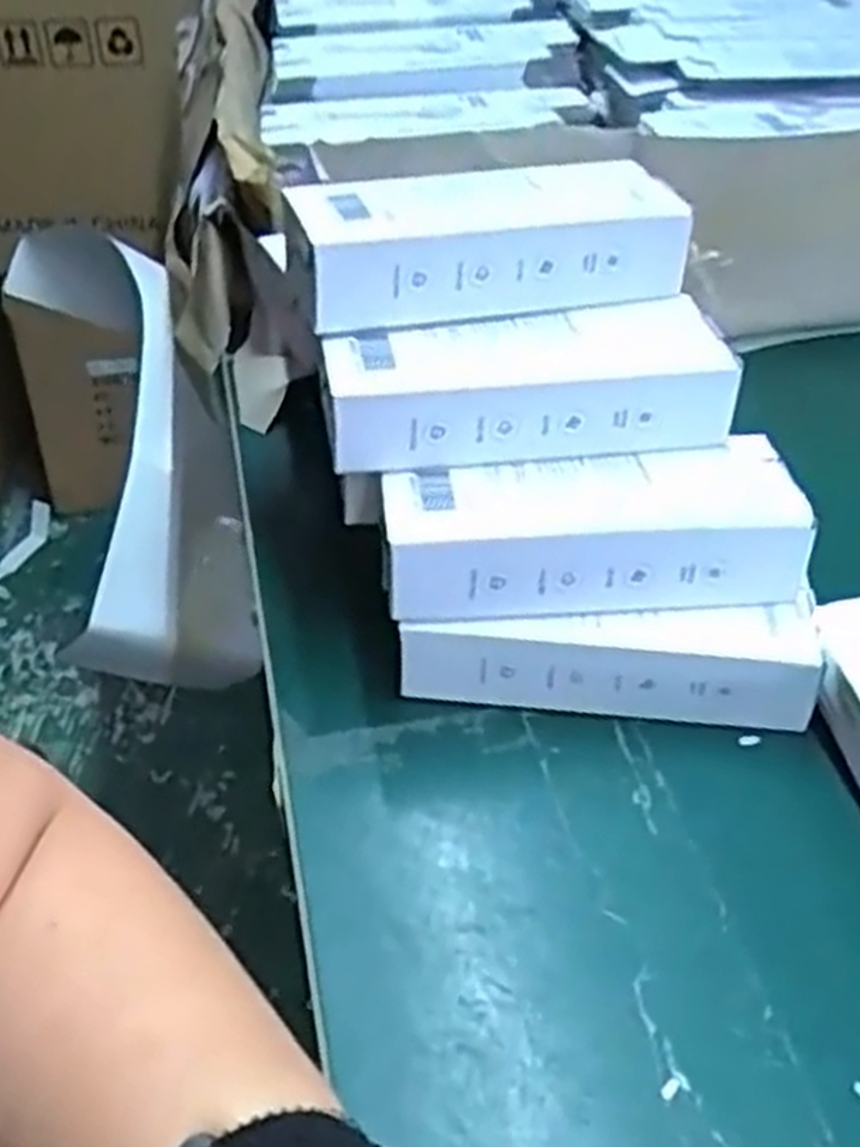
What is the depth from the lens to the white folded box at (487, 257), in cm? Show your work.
Edge pixels: (312, 260), (691, 229)
True size across the view ≈ 16.1 cm
Apparent size = √((691 - 312)² + (260 - 229)²) = 380 px
Focal length ≈ 1120 px
Distance from the camera = focal length × true size / apparent size = 1120 × 16.1 / 380 = 47.5 cm
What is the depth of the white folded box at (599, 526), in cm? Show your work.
Edge pixels: (383, 543), (814, 516)
True size across the view ≈ 17.1 cm
Apparent size = √((814 - 383)² + (543 - 516)²) = 432 px
Distance from the camera = focal length × true size / apparent size = 1120 × 17.1 / 432 = 44.3 cm
